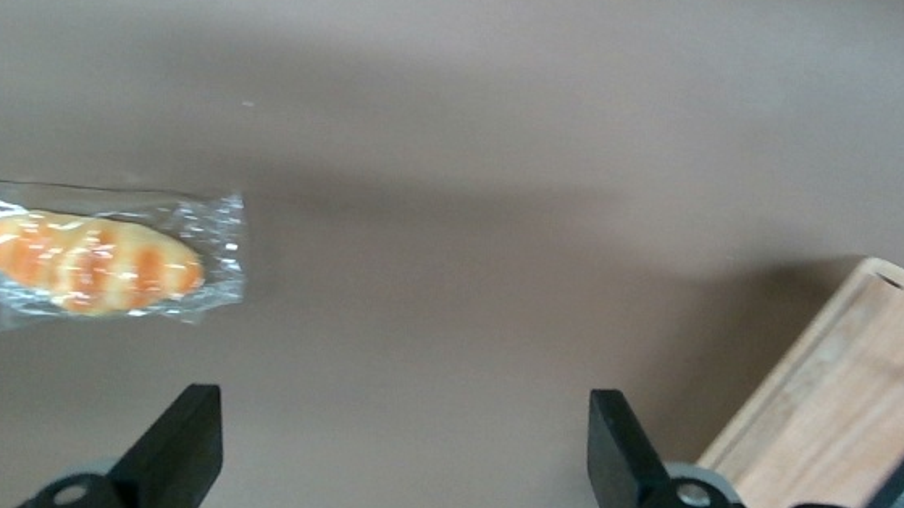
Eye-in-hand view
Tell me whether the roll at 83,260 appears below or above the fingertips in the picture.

above

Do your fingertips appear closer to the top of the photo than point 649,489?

yes

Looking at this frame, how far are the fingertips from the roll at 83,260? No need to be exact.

approx 33 centimeters

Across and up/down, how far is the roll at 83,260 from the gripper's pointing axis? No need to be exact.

left 22 centimeters, down 5 centimeters

